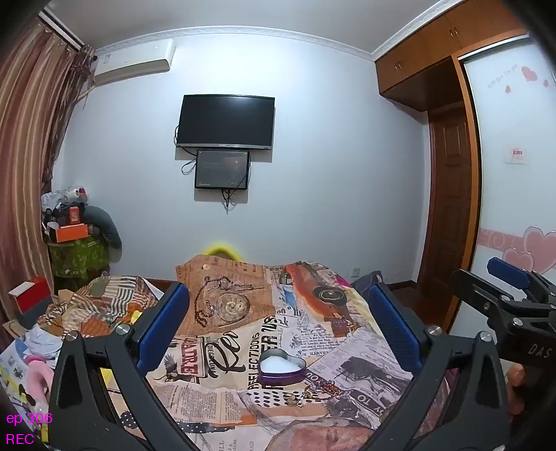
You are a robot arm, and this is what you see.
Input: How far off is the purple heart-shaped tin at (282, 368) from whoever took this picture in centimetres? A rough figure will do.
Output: ~36 centimetres
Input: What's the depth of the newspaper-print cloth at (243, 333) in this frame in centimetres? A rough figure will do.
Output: ~53 centimetres
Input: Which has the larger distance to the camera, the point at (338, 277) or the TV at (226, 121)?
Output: The TV at (226, 121)
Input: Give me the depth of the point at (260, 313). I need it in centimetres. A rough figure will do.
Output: ~70 centimetres
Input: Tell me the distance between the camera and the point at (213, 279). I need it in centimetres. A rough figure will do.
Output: ~81 centimetres
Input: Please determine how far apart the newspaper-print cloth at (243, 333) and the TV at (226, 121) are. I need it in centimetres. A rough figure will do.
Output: ~144 centimetres
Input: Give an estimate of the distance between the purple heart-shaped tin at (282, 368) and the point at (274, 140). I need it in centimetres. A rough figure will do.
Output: ~158 centimetres
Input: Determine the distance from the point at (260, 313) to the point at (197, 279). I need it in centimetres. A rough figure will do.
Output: ~29 centimetres
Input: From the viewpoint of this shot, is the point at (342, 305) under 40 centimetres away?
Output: Nope
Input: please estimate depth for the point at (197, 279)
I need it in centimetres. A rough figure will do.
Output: ~79 centimetres
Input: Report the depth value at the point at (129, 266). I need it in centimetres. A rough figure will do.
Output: ~150 centimetres
